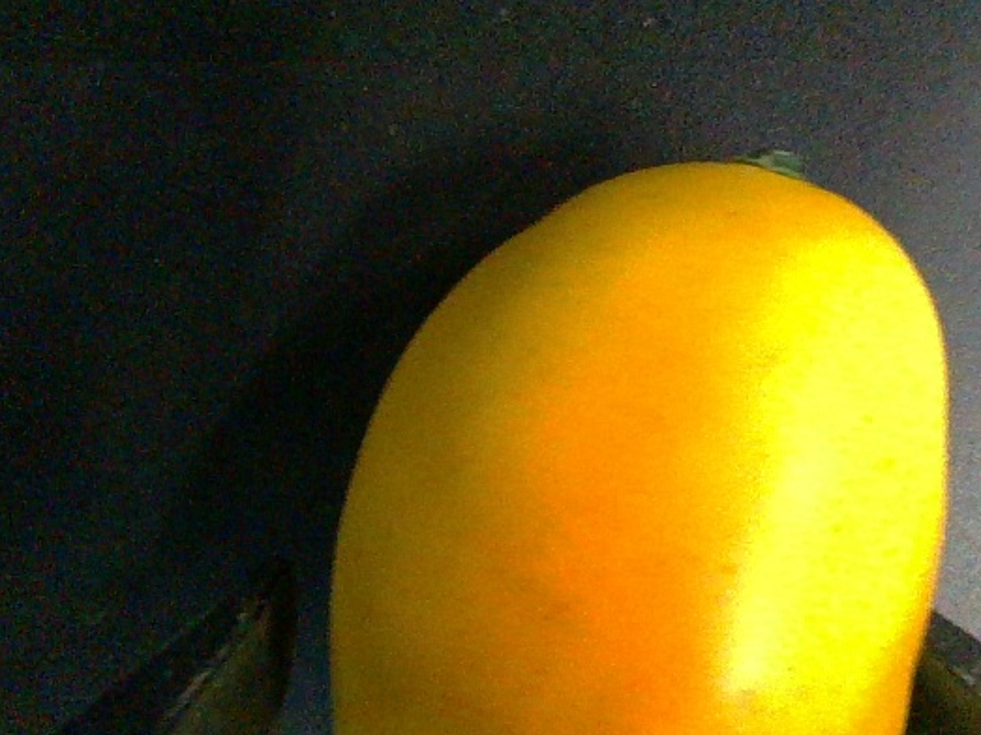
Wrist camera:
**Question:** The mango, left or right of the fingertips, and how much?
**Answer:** right by 5 millimeters

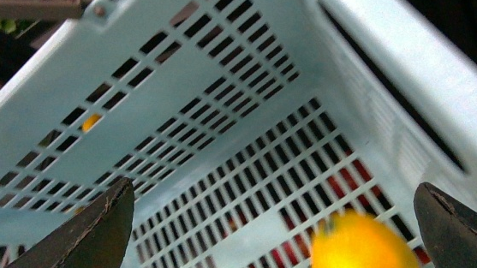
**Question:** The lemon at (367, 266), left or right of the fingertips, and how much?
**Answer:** right by 74 millimeters

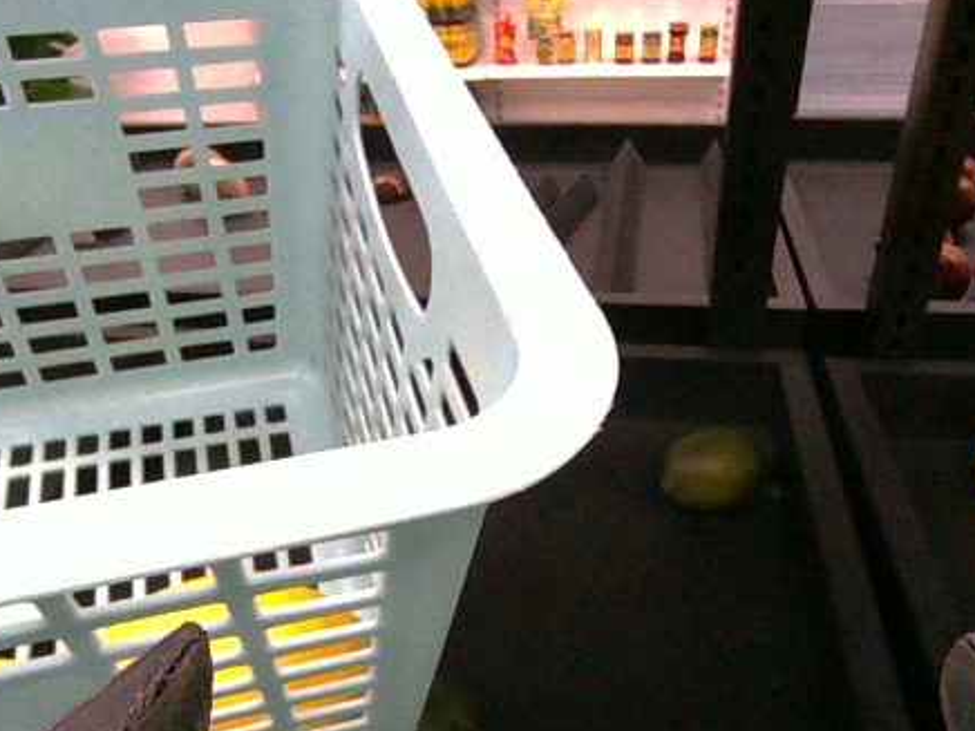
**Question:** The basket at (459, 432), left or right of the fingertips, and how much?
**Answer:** left by 15 millimeters

